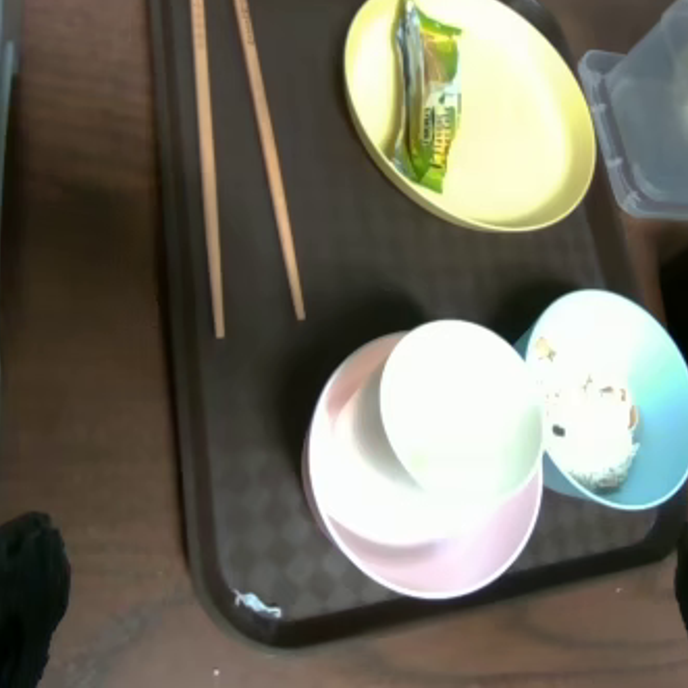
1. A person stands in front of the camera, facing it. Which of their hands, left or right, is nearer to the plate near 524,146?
left
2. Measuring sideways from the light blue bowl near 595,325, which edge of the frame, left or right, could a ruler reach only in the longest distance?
left
